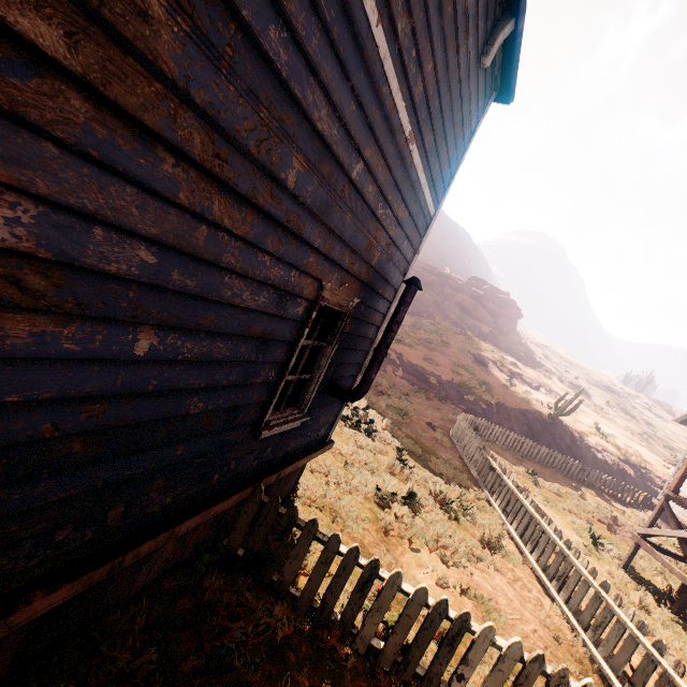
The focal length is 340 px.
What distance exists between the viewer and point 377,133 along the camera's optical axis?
292 cm

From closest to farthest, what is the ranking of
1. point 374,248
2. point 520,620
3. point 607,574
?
1. point 374,248
2. point 520,620
3. point 607,574

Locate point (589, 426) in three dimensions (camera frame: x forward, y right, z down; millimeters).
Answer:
(25359, 18187, 6142)

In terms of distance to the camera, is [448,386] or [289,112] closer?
[289,112]

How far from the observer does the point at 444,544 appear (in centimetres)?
611

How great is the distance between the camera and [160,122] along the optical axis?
1.46m

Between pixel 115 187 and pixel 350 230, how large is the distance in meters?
2.14

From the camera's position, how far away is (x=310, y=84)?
2.08 metres

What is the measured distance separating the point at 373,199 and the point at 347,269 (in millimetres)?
730

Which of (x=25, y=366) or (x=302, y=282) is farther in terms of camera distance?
(x=302, y=282)

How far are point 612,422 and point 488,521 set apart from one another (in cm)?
3293

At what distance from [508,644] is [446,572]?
2366 mm

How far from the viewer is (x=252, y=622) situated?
11.2 feet

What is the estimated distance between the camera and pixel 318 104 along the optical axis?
2.20 metres

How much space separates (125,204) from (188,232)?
0.35 meters

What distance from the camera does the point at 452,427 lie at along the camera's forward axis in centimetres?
1583

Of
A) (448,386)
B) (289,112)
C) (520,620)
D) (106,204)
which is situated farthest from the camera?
(448,386)

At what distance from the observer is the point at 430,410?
1834 centimetres

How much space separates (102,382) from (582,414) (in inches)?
1436

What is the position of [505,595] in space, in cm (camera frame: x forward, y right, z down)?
(574, 270, 421)

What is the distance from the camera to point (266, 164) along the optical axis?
204 cm

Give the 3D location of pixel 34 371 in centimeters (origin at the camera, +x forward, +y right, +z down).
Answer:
(148, -133, 12)

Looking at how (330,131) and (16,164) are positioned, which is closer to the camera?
(16,164)
